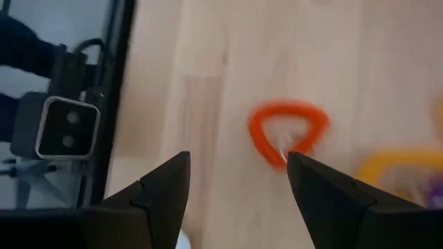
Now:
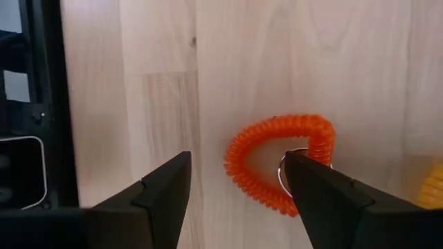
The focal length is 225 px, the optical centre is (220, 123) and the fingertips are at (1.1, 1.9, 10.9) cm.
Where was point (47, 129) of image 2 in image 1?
[101, 107]
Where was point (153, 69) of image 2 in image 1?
[193, 72]
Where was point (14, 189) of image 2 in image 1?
[76, 139]
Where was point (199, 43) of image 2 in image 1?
[228, 61]
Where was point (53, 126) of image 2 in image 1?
[106, 106]
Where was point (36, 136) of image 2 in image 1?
[97, 108]
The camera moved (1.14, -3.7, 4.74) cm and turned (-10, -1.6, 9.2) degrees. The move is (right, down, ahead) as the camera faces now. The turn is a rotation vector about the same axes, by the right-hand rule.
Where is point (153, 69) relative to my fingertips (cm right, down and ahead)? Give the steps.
Same point in image 1: (193, 72)
Lens distortion: small
Corrected for the turn = (193, 72) rotated by (10, 1.6, -9.2) degrees = (187, 34)
Parallax in y = 34 − 69 = -35 px
Pixels from centre = 34 − 123 = -89 px
Depth = (focal length × move down − pixels from centre × move ahead) / parallax = (225 × (-3.7) − (-89) × 4.74) / (-35) = (-832.5 − (-421.86)) / (-35) = -410.64 / (-35) = 11.7 cm
Right of the camera = (x − centre x) × depth / focal length = (153 − 220) × 11.7 / 225 = -3.5 cm
Down from the camera = (y − centre y) × depth / focal length = (69 − 123) × 11.7 / 225 = -2.8 cm
Offset = (right, down, depth) − fingertips = (-3.5, -2.8, 11.7) − (1.1, 1.9, 10.9) = (-4.6, -4.7, 0.8) cm
Would closing now pinch that exact spot? no
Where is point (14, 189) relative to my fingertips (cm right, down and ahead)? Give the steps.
Same point in image 1: (76, 139)
Lens distortion: small
Corrected for the turn = (76, 139) rotated by (10, 1.6, -9.2) degrees = (87, 122)
Parallax in x = 87 − 14 = 73 px
Pixels from centre = 87 − 220 = -133 px
Depth = (focal length × move right − pixels from centre × move ahead) / parallax = (225 × 1.14 − (-133) × 4.74) / 73 = (256.5 − (-630.42)) / 73 = 886.92 / 73 = 12.1 cm
Right of the camera = (x − centre x) × depth / focal length = (14 − 220) × 12.1 / 225 = -11.1 cm
Down from the camera = (y − centre y) × depth / focal length = (189 − 123) × 12.1 / 225 = 3.5 cm
Offset = (right, down, depth) − fingertips = (-11.1, 3.5, 12.1) − (1.1, 1.9, 10.9) = (-12.2, 1.6, 1.2) cm
Would closing now pinch that exact spot? no
